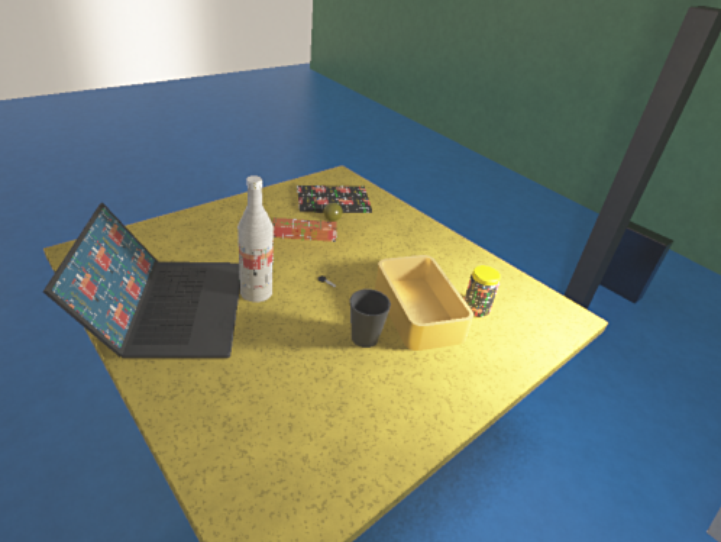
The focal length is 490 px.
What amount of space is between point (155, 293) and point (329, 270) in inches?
16.81

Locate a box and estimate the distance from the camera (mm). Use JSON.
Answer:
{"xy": [304, 229], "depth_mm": 1364}

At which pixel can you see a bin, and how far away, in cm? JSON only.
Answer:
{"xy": [423, 303], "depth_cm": 121.1}

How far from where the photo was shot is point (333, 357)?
1043 mm

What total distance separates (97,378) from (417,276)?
58.03 inches

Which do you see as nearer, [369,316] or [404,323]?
[369,316]

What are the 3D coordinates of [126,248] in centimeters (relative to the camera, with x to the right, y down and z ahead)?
(-54.2, -5.2, 111.8)

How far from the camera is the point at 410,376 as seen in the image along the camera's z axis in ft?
3.365

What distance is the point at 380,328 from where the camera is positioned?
104.4 centimetres

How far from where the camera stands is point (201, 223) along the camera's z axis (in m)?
1.395

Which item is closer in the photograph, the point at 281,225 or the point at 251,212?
the point at 251,212

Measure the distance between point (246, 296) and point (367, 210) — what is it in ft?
1.775

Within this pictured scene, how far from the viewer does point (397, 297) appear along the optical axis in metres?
1.107

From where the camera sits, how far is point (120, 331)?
0.990 meters

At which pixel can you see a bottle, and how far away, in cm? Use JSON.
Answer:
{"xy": [255, 247], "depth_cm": 106.0}

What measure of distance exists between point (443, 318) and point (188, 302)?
1.937ft

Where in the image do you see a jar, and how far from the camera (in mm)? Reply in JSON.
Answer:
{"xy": [482, 290], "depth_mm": 1143}

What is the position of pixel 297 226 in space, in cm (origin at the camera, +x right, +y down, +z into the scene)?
(-17.6, -12.4, 136.5)

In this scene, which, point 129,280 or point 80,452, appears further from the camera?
point 80,452

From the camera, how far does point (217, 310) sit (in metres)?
1.098

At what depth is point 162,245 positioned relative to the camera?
1291mm
